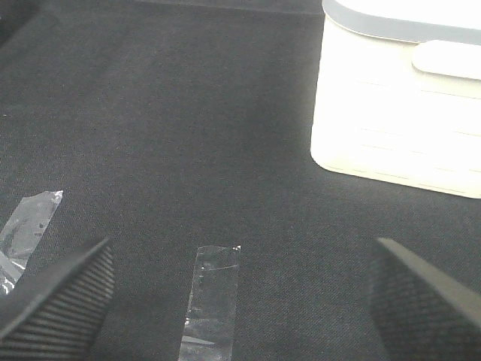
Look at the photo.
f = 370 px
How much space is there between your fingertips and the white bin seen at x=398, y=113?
around 28.5 centimetres
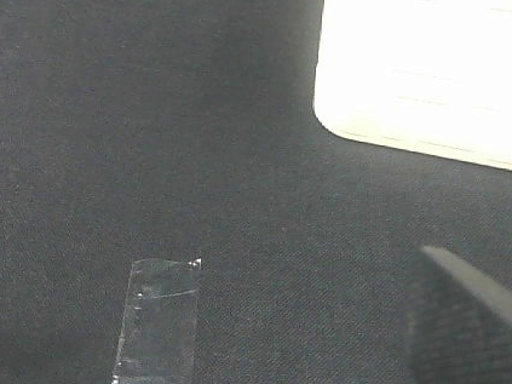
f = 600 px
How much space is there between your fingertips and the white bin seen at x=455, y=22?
around 27.5 centimetres
